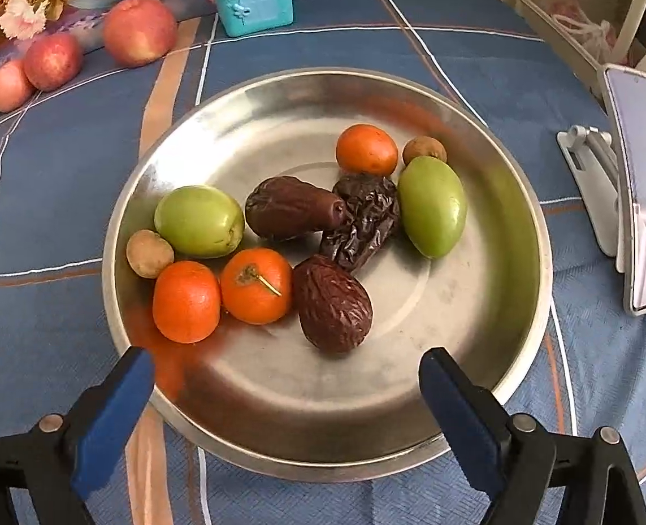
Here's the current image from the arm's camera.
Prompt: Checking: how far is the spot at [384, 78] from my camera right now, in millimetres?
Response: 202 mm.

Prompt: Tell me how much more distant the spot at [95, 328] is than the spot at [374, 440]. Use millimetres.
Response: 37 mm.

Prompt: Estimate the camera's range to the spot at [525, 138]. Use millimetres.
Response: 221 mm.

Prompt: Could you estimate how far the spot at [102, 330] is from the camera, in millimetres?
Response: 170 mm.

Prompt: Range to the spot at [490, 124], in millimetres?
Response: 225 mm.

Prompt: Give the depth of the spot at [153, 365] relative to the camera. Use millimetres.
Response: 97 mm.

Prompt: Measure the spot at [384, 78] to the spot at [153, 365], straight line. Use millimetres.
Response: 208 mm.

